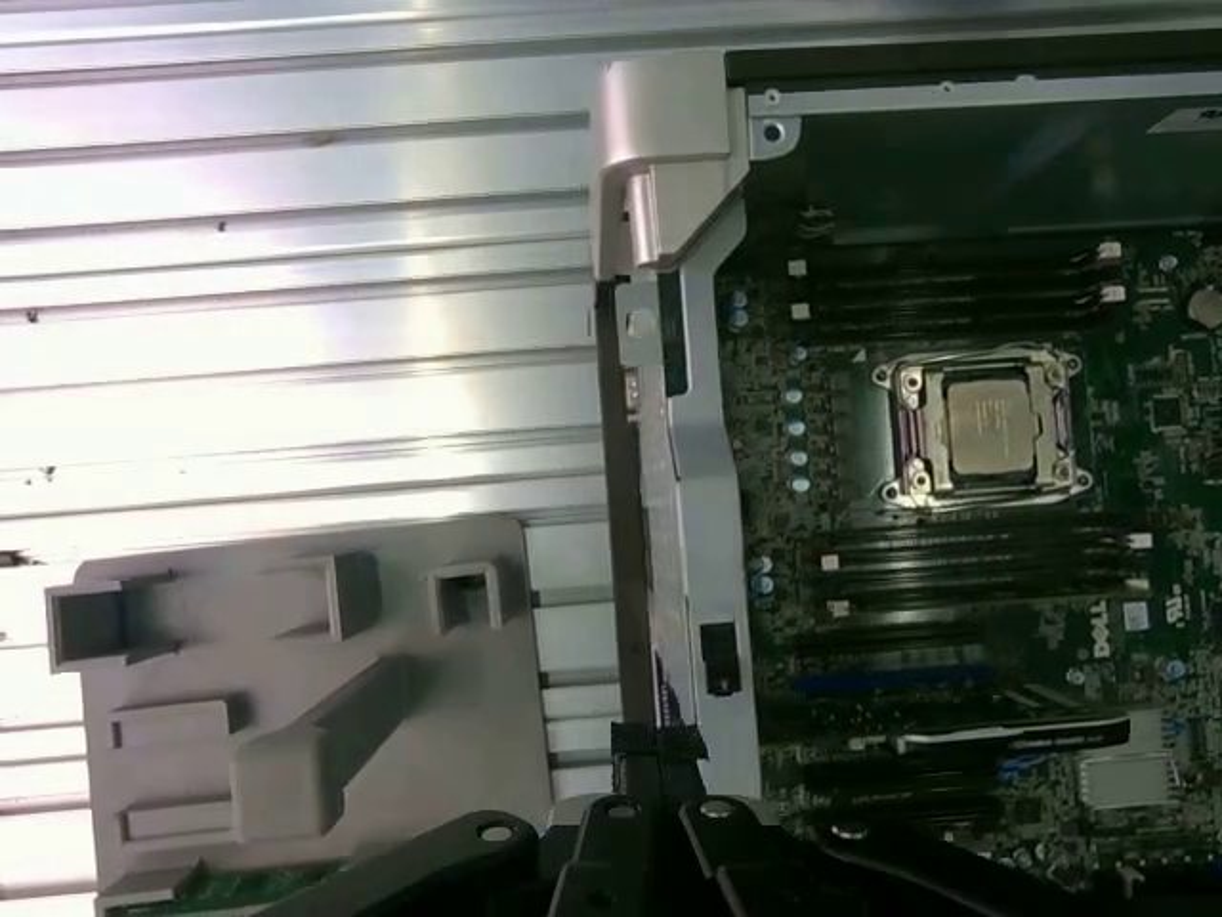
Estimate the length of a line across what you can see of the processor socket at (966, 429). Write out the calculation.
Physical size ≈ 8.5 cm
Opposite edges: (895, 436), (1070, 420)
Size in the image = √((1070 − 895)² + (436 − 420)²) = 176 px
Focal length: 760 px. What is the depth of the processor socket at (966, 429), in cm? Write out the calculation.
Depth = focal length × physical size / size in the image = 760 × 8.5 / 176 = 36.7 cm
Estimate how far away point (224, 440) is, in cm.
37.2
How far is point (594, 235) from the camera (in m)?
0.280
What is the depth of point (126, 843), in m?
0.344
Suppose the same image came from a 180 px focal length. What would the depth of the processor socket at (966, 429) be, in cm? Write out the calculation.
Depth = focal length × physical size / size in the image = 180 × 8.5 / 176 = 8.7 cm
